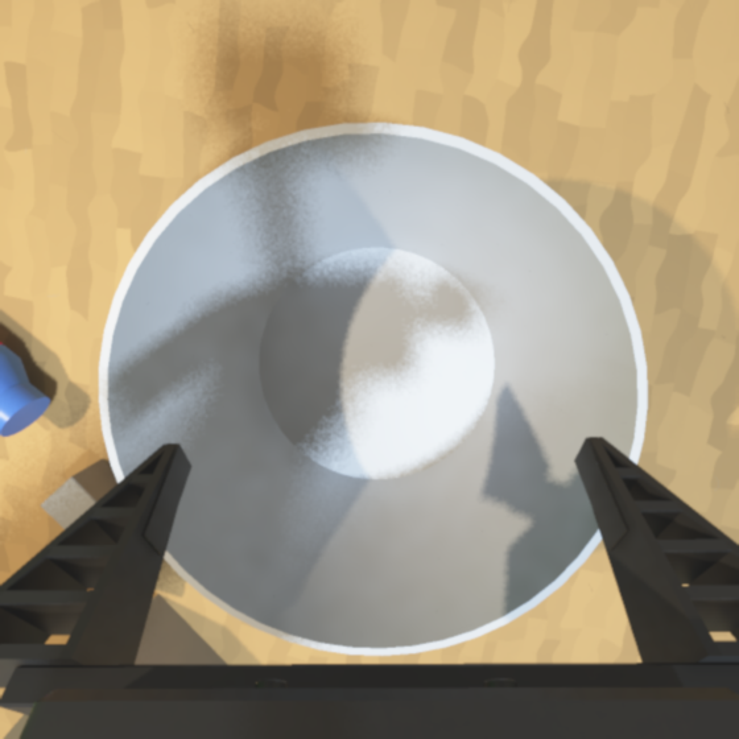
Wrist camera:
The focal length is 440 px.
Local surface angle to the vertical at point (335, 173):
12 deg
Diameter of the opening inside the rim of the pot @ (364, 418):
19.2 cm
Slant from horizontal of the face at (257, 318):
70 deg
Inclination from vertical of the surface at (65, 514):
90 deg
